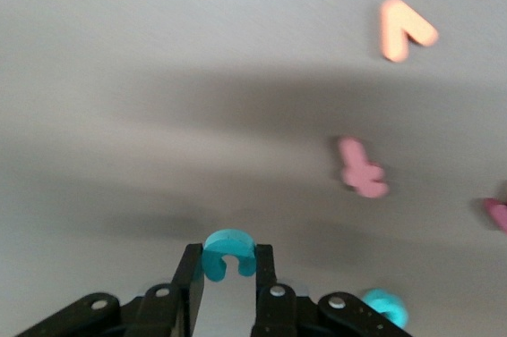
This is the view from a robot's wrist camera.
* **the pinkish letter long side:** 3 centimeters.
